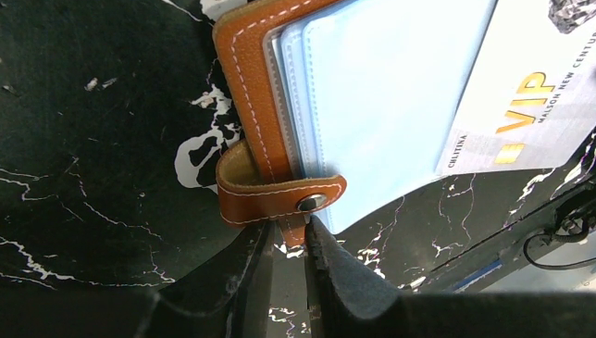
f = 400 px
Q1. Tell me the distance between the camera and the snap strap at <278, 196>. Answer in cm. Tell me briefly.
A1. The depth is 11.7 cm.

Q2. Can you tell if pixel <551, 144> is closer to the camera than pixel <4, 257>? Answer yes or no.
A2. no

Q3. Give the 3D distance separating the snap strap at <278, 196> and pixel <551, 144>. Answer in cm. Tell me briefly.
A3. About 11.2 cm.

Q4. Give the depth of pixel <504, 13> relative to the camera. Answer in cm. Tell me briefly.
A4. Maybe 10.5 cm.

